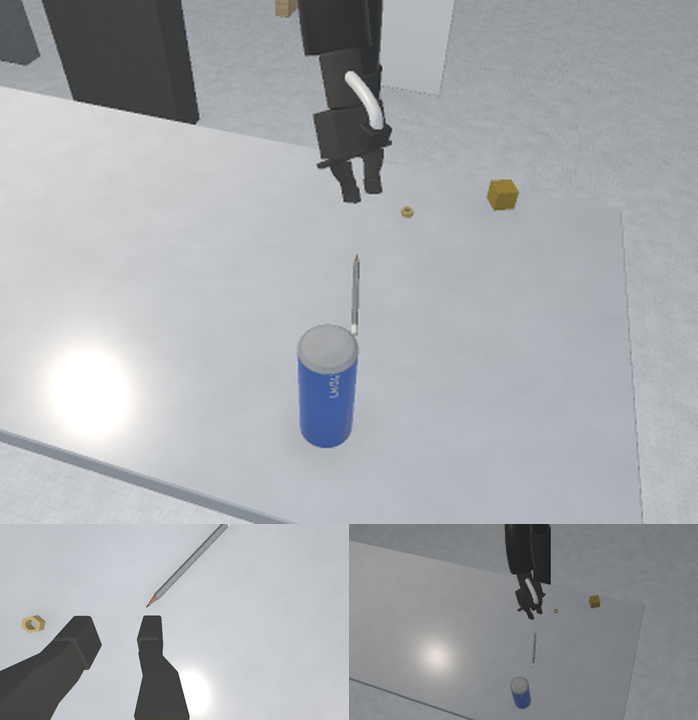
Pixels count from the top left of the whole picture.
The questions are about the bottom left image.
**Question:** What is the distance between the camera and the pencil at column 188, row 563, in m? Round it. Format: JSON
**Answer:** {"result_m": 0.17}

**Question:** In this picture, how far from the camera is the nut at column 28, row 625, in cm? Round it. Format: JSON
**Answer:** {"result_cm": 17}

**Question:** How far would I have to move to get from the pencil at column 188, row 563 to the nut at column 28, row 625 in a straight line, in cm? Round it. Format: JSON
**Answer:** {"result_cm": 18}

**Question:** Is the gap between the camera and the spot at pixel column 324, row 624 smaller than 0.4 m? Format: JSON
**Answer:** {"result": true}

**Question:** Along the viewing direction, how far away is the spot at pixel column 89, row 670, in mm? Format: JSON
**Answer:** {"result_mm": 187}

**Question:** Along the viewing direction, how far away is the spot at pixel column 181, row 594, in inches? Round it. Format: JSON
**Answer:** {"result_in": 7}

